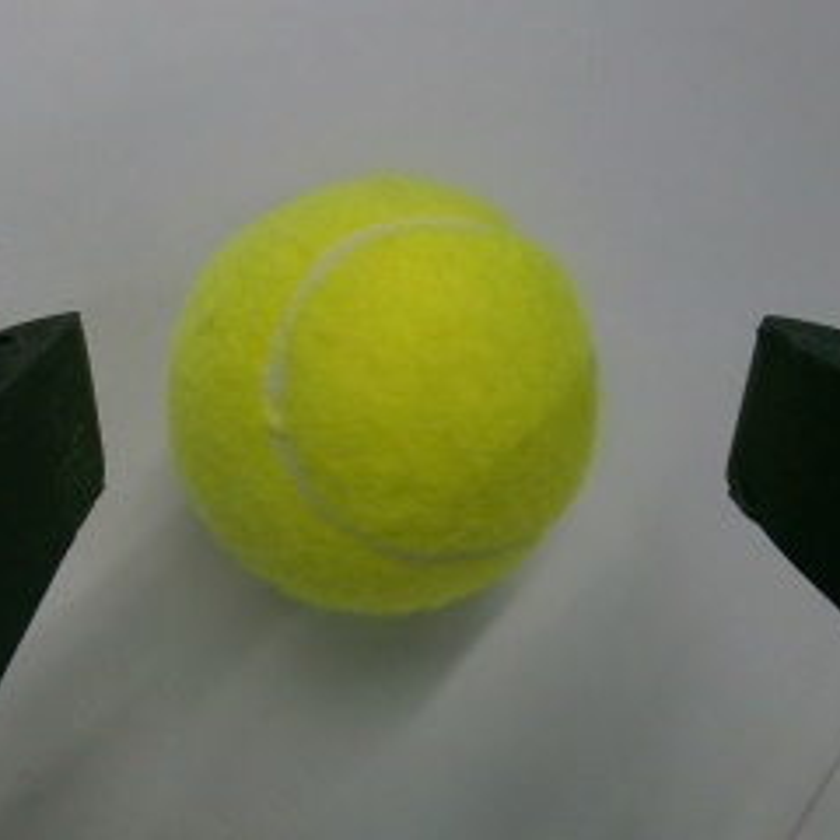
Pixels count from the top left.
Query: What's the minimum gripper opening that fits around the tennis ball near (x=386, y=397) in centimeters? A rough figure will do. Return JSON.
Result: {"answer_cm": 6}
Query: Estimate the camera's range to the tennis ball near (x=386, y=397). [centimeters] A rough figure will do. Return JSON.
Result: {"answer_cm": 9}
